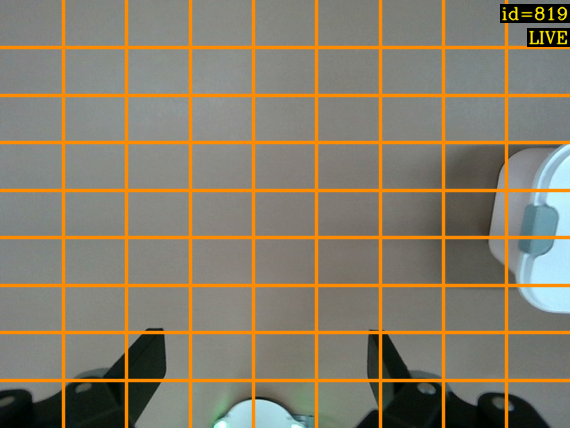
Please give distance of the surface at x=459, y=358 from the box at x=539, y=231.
34.5 cm.

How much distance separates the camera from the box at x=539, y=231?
43.6 cm.

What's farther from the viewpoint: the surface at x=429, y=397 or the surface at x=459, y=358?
The surface at x=459, y=358.

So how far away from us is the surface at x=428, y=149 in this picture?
57.4 cm.

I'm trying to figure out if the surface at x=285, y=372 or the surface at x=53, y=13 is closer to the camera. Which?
The surface at x=53, y=13.

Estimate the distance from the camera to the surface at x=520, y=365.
66.6 cm.

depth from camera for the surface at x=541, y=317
63.9 cm.

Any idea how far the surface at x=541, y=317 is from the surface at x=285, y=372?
49.8 cm.

